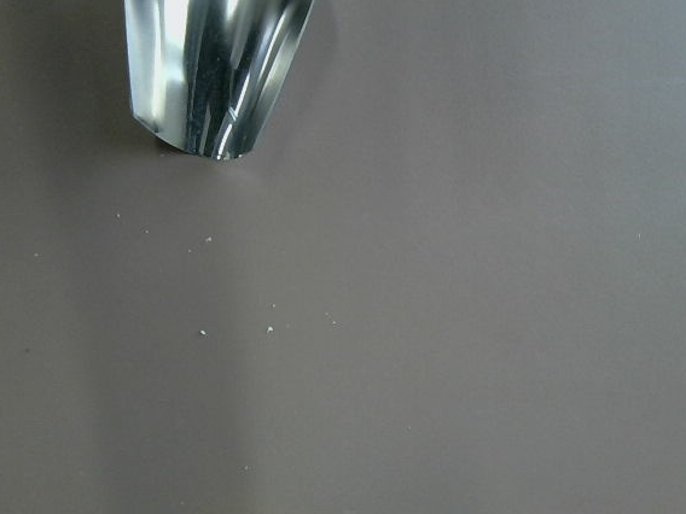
Guess how far the point at (341, 5) is from the lens. Use m. Answer in a sentence. -> It's 0.309 m away.
the point at (222, 332) further than 0.7 m from cam
Reply YES or NO. -> NO
i need the depth for the point at (50, 501)
Use m. Answer in a sentence. -> It's about 0.349 m away.
How far off is the point at (186, 184) from whoever took this picture, in m? Answer in a sentence. -> The point at (186, 184) sits about 0.323 m away.
Can you tell how far the point at (439, 495) is from the camera, in m? Answer in a sentence. -> I'd say 0.343 m.
What's the depth of the point at (359, 279) in this frame, in m? Answer in a sentence. -> It's 0.328 m away.
Determine whether the point at (603, 156) is located at a distance greater than 0.75 m from the camera. Reply YES or NO. -> NO
